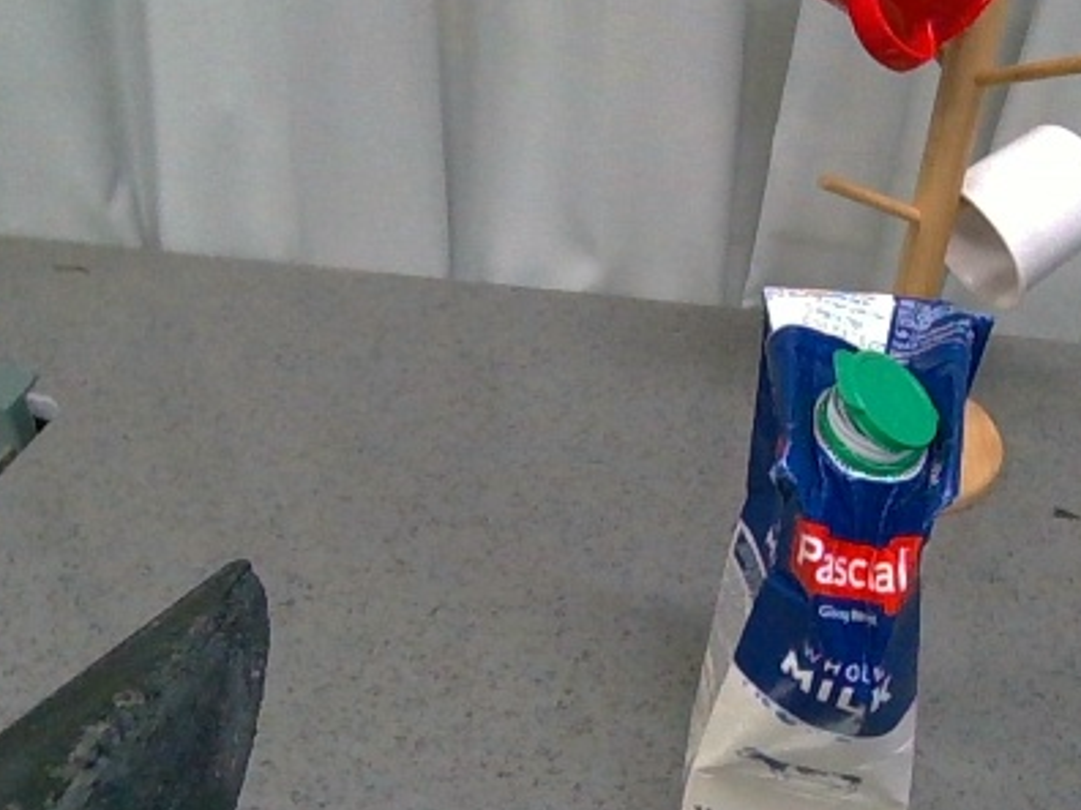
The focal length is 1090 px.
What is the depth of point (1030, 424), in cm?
63.1
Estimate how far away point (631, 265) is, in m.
0.718
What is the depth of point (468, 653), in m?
0.461
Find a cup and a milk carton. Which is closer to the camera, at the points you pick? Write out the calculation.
Cup: pixel (1041, 195), depth ~ 51.5 cm
Milk carton: pixel (806, 713), depth ~ 30.3 cm
Comparison: 30.3 < 51.5
Answer: milk carton
